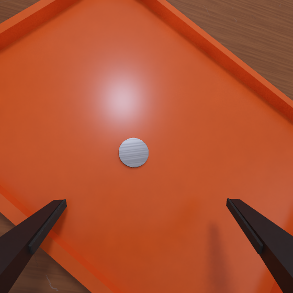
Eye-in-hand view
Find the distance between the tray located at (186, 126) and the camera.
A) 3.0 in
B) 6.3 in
B
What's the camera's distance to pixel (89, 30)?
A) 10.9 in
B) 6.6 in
B
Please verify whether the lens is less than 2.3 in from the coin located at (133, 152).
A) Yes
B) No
B
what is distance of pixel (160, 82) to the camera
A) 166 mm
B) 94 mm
A
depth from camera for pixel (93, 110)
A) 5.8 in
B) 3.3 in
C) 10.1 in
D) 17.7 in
A
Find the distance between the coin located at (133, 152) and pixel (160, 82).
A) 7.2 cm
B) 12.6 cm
A
